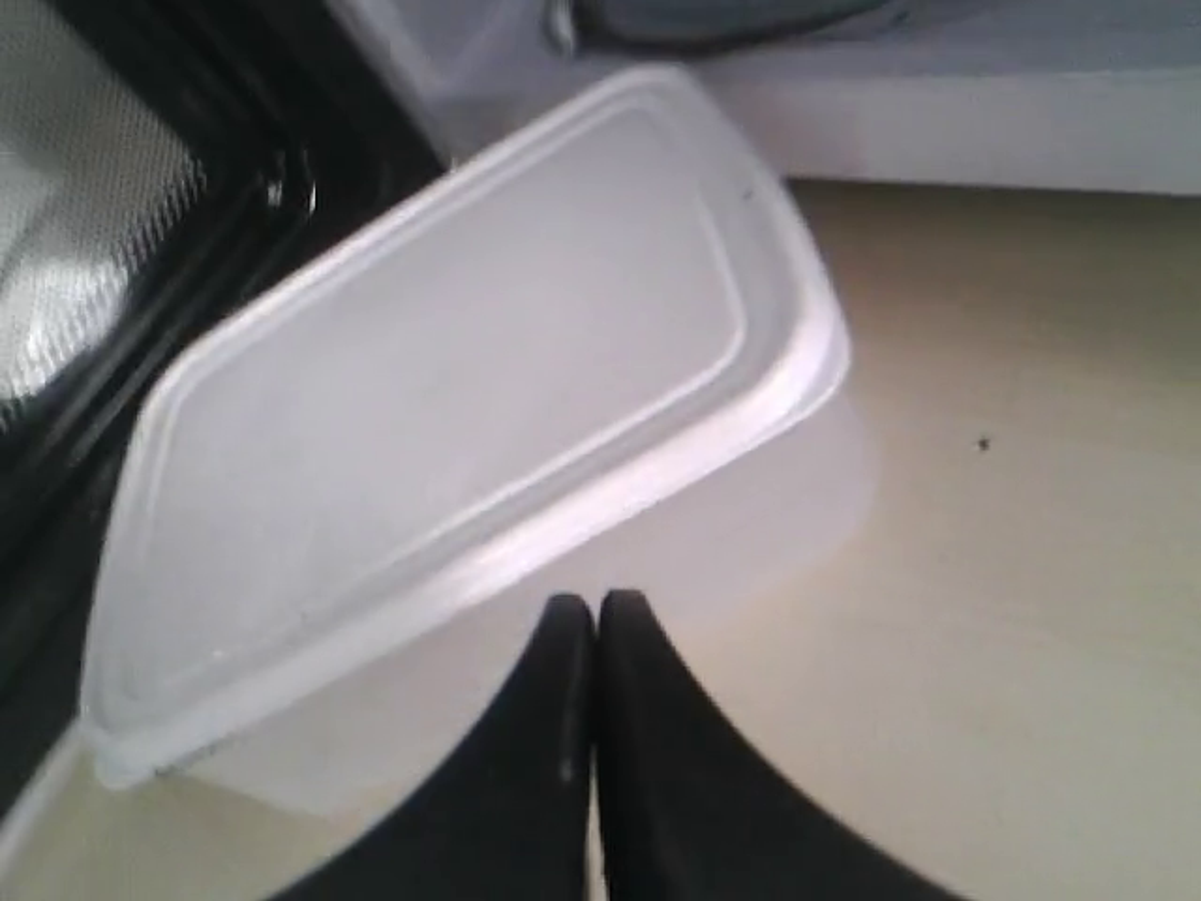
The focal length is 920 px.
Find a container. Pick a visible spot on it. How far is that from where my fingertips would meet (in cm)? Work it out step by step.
Where the fingertips would meet: pixel (592, 658), depth ≈ 12.0 cm
Container: pixel (485, 408), depth ≈ 19.8 cm
Forward = object depth - fingertip depth = 19.8 - 12.0 = 7.8 cm
Right of the fingertips ≈ -2.3 cm
Down from the fingertips ≈ -3.3 cm
Straight-line distance = √(forward² + right² + down²) = √(7.8² + (-2.3)² + (-3.3)²) = 8.8 cm
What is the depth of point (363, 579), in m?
0.186
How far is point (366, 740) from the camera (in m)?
0.223
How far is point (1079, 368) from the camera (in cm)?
19.9
